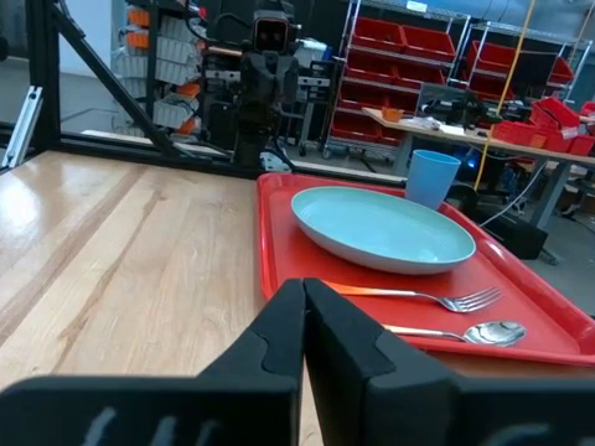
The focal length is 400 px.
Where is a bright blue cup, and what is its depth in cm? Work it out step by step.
Location: (433, 176)
Edge pixels: (408, 169), (450, 185)
Size in the image = sqrt((450 - 408)^2 + (185 - 169)^2) = 45 px
True size: about 7.0 cm
Depth = focal length * true size / size in the image = 400 * 7.0 / 45 = 62.2 cm
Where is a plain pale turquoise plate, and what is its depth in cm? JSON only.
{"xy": [383, 229], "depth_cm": 58.7}
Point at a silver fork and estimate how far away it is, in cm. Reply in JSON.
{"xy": [420, 295], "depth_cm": 43.1}
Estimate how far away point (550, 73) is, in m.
3.51
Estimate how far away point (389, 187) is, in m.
0.80
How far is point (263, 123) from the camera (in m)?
0.70
